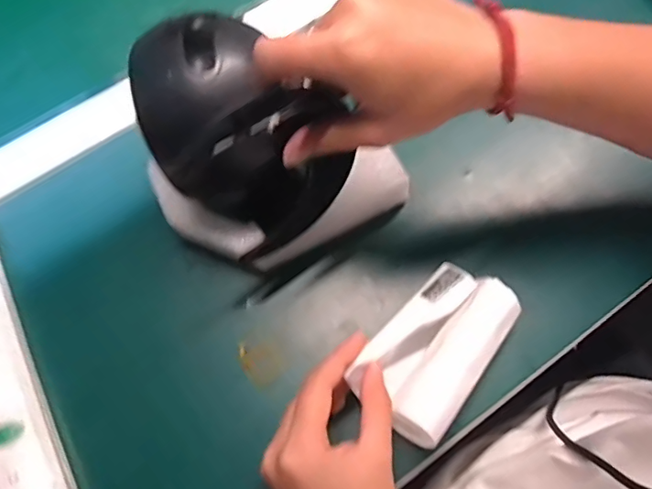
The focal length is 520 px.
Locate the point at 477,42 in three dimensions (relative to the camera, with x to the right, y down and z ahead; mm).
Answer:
(72, -96, 241)

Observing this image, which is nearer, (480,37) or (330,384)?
(480,37)

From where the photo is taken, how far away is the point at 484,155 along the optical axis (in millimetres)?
399

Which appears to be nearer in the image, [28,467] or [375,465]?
[375,465]

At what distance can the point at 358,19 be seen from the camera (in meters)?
0.23

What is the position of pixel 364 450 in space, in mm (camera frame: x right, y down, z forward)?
(22, 117, 292)

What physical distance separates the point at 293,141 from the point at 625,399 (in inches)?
13.87

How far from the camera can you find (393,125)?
25.7cm

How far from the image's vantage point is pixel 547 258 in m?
0.38

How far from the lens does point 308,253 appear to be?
1.295ft

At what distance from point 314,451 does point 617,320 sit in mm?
400

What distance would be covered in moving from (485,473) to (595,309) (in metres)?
0.15

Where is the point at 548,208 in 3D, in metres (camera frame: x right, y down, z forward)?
(0.175, -0.029, 0.394)

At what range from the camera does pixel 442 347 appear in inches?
12.43

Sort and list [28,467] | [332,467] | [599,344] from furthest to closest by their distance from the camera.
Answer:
[599,344] > [28,467] > [332,467]

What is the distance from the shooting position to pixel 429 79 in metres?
0.24

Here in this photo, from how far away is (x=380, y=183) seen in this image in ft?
1.21

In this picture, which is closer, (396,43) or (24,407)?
(396,43)

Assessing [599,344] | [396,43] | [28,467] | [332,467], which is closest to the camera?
[396,43]

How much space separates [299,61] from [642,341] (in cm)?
47.7

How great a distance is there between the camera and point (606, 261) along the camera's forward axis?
367 millimetres

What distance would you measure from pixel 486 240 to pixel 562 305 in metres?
0.07

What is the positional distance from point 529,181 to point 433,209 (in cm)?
7.8
